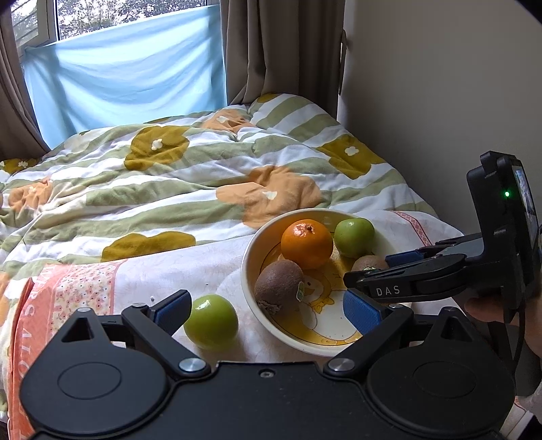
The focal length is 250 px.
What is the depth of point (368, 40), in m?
0.858
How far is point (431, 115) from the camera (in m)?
0.724
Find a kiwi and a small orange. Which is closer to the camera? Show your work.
Kiwi: pixel (279, 287), depth ≈ 24.6 cm
Small orange: pixel (307, 242), depth ≈ 28.1 cm
Compare the depths: 24.6 < 28.1
Closer to the camera: kiwi
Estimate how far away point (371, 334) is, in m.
0.076
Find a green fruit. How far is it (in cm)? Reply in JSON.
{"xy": [211, 326], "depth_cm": 22.1}
